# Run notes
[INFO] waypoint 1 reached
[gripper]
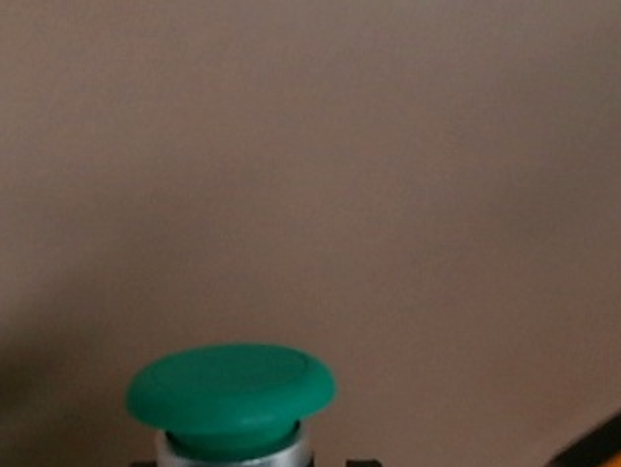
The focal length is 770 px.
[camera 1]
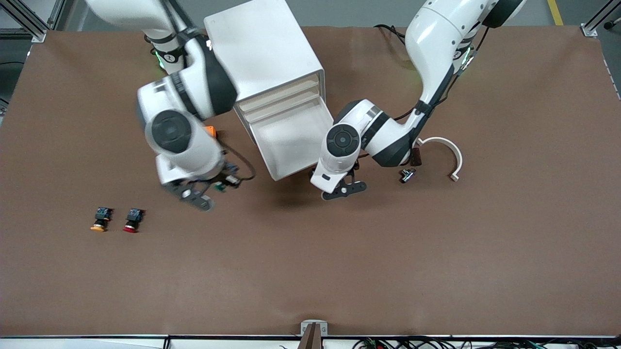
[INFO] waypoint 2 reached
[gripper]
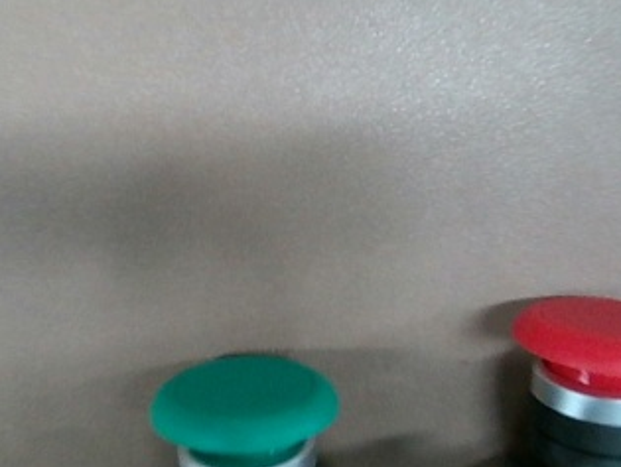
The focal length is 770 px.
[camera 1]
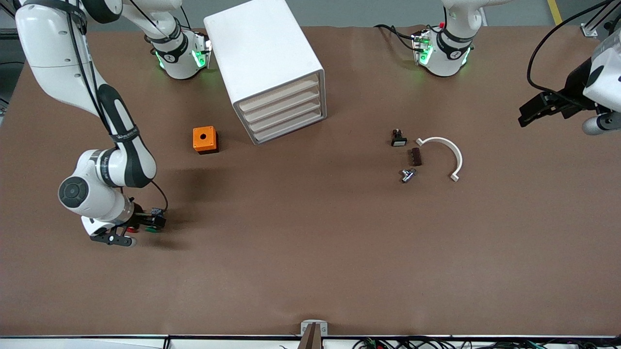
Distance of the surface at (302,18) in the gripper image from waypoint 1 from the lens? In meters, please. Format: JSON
{"result_m": 0.380}

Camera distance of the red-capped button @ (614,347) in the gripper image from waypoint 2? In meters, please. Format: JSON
{"result_m": 0.149}

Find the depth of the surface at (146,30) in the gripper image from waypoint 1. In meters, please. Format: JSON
{"result_m": 0.373}

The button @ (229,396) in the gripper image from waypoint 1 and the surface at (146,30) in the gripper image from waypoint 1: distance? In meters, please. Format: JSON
{"result_m": 0.281}

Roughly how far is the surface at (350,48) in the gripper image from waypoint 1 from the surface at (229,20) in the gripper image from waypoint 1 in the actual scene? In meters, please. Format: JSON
{"result_m": 0.062}

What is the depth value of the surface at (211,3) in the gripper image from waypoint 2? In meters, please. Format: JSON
{"result_m": 0.165}

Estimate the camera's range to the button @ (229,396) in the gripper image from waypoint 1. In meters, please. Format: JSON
{"result_m": 0.131}

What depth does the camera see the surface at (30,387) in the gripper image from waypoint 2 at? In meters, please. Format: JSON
{"result_m": 0.177}

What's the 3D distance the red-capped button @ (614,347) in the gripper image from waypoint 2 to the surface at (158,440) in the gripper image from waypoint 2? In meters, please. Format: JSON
{"result_m": 0.103}

